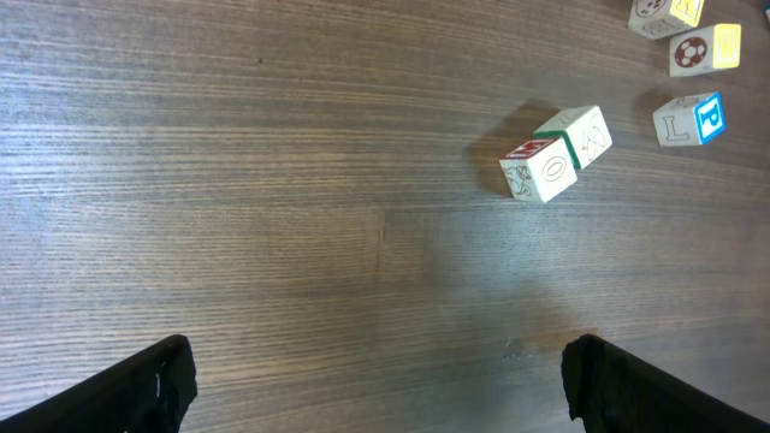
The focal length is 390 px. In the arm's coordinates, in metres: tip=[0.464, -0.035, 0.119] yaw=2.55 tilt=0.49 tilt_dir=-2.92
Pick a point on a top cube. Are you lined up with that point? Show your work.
Top cube: at (662, 18)
Spot straight below the gripper: (302, 253)
Gap right in the picture ≈ 0.239 m
Gap up in the picture ≈ 0.153 m
Picture right, in the arm's axes = (cos(yaw), sin(yaw)) = (cos(2.55), sin(2.55)) = (-0.830, 0.558)
Picture up, in the arm's axes = (-sin(yaw), cos(yaw)) = (-0.558, -0.830)
Move = gap right · picture right + gap up · picture up = 0.239 · (-0.830, 0.558) + 0.153 · (-0.558, -0.830) = (-0.284, 0.006) m
Goal = tip + move = (0.464, -0.035) + (-0.284, 0.006) = (0.180, -0.029) m
Distance to move = √((-0.284)² + 0.006²) = 0.284 m
Lined up (within 0.02 m)? 0.284 ≥ 0.02, so no
